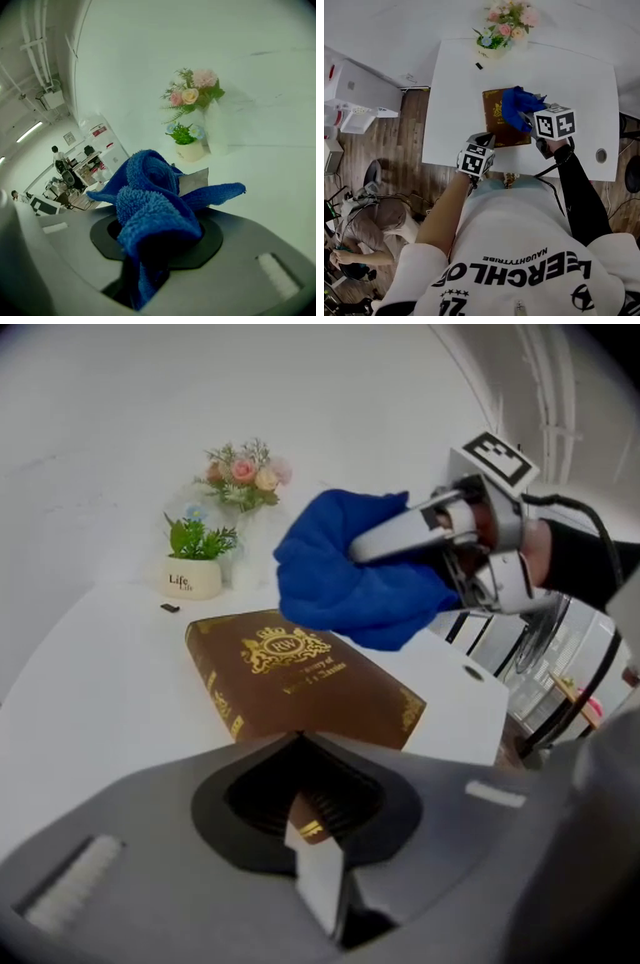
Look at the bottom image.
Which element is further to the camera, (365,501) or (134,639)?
(134,639)

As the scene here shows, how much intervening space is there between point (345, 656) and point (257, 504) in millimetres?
347

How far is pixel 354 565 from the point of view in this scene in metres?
0.15

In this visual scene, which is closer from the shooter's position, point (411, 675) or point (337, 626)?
point (337, 626)

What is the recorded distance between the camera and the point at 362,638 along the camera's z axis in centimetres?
14.6

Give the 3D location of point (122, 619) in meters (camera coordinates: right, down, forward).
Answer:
(-0.290, -0.036, 0.190)

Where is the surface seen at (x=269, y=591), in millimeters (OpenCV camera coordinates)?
(-126, -136, 454)

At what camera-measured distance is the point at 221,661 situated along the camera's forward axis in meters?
0.14

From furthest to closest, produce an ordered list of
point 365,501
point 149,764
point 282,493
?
1. point 282,493
2. point 365,501
3. point 149,764

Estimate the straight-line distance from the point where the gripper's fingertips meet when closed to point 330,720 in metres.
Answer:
0.03

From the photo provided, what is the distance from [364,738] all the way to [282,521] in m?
0.50

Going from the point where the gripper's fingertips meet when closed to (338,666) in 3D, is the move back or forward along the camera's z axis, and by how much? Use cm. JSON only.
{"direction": "forward", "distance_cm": 7.8}

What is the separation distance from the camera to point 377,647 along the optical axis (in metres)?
0.15

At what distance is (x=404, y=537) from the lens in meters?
0.12

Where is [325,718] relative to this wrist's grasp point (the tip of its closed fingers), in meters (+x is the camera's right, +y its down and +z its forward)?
(0.013, 0.001, 0.020)

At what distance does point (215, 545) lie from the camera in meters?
0.29

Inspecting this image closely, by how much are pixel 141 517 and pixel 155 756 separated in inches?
17.63

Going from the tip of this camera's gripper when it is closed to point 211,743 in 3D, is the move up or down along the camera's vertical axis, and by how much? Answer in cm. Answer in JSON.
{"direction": "down", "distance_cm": 2.8}

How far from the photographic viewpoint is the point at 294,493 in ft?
1.32

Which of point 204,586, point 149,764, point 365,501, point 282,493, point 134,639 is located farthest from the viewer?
point 282,493

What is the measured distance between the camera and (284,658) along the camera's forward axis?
0.17 m

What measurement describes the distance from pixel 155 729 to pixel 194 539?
30.7cm

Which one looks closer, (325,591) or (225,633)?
(325,591)

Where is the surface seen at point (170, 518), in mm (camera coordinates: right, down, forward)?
(-302, -267, 273)

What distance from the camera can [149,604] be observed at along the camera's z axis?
244 mm

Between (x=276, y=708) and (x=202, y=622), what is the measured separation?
0.13 metres

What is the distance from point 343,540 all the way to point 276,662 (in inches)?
4.57
